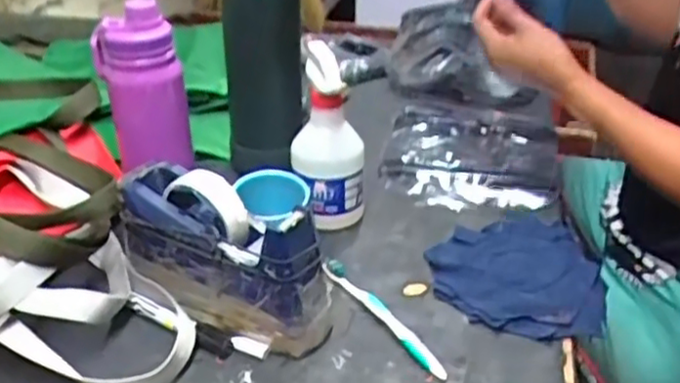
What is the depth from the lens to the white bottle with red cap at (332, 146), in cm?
70.9
